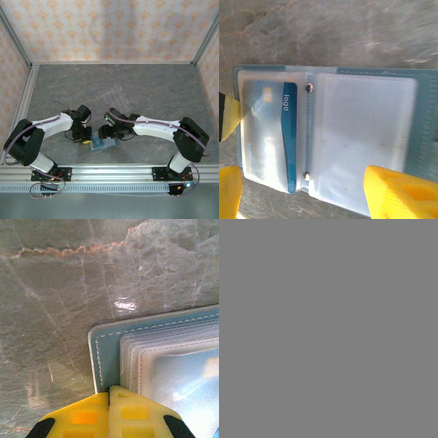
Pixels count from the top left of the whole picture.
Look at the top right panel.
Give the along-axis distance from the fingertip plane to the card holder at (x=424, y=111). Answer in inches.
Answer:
1.0 in more.
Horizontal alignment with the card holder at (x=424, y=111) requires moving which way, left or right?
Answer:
Right, judging by the image.
